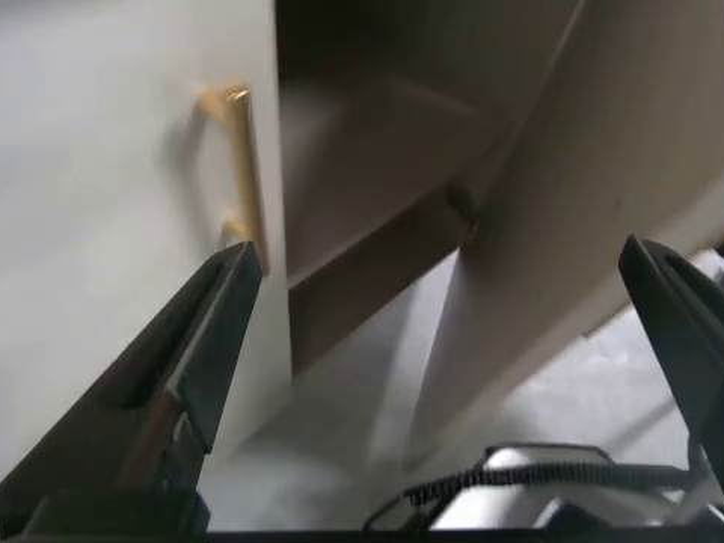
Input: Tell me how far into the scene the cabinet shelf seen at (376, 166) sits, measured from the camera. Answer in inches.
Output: 21.3 in.
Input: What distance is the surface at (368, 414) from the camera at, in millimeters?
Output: 850 mm.
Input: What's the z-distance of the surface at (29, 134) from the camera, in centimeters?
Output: 16.9 cm.
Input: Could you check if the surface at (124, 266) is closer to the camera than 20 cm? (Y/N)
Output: N.
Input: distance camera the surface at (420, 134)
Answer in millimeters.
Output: 570 mm.
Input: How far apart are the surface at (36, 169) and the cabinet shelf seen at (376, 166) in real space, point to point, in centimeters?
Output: 39.1 cm.
